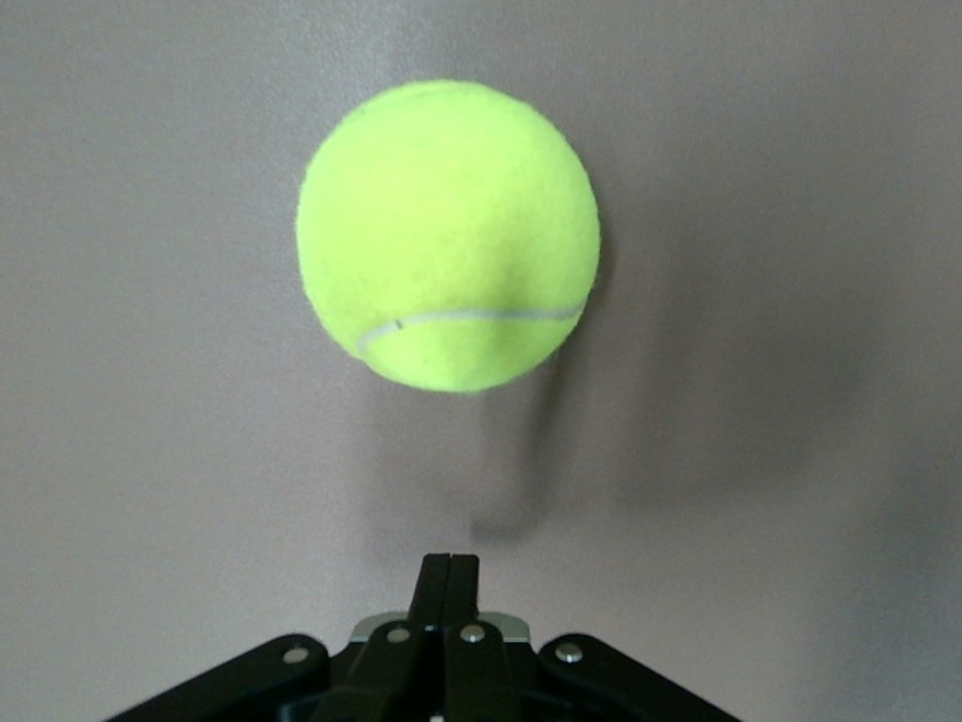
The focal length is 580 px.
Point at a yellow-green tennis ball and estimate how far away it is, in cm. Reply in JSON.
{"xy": [448, 239], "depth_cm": 12.3}
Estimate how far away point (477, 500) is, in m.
0.173
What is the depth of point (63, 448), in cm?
17.5
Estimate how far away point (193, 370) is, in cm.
16.5
